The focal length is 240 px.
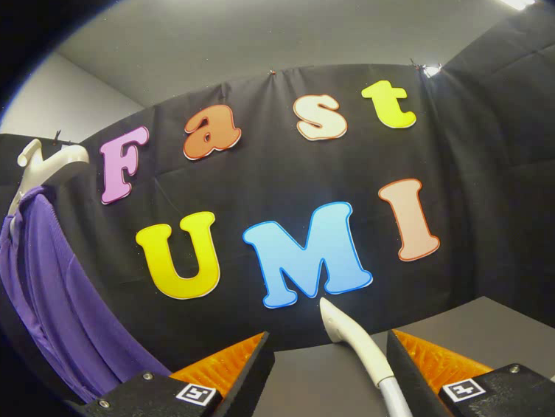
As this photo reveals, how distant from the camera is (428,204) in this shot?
0.700m

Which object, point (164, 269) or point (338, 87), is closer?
point (164, 269)

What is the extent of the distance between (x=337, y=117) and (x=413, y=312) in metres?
0.830

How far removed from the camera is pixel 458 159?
657 millimetres

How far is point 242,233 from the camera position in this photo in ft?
2.446

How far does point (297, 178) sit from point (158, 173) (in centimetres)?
51.0

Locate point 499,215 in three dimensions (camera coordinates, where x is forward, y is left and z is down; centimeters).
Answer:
(52.5, -68.8, 0.2)

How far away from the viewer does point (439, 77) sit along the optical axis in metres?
0.669

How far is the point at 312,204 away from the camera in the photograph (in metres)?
0.741

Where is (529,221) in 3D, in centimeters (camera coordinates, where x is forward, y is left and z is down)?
(40.4, -70.6, 1.4)

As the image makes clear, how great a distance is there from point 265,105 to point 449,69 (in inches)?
29.01

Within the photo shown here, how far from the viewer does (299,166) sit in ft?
2.529

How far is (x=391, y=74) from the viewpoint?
80.4cm

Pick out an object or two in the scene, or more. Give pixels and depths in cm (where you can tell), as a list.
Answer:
- white hanger (51, 167)
- grey table (305, 407): 21.2 cm
- raised dark grey block (504, 330): 20.2 cm
- purple garment (54, 304)

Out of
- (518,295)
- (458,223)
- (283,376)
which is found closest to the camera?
(283,376)

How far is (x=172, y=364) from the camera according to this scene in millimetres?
640

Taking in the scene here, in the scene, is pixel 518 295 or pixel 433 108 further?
pixel 433 108

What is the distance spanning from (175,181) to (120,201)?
0.265 metres
